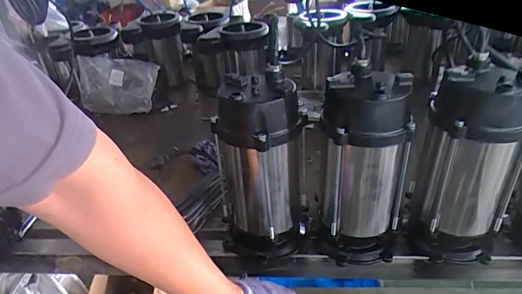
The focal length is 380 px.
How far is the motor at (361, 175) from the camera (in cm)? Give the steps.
Edges: (367, 59), (367, 264)
Real span: about 31.4 cm
Span in the image = 264 - 59 = 205 px
Distance = focal length * real span / span in the image = 380 * 31.4 / 205 = 58.2 cm
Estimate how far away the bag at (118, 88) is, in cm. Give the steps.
Edges: (79, 84), (155, 84)
Real span: about 23.5 cm
Span in the image = 155 - 79 = 76 px
Distance = focal length * real span / span in the image = 380 * 23.5 / 76 = 117.5 cm
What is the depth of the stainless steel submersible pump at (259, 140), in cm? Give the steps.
Edges: (263, 22), (250, 256)
Real span: about 37.2 cm
Span in the image = sqrt((263 - 250)^2 + (256 - 22)^2) = 234 px
Distance = focal length * real span / span in the image = 380 * 37.2 / 234 = 60.4 cm
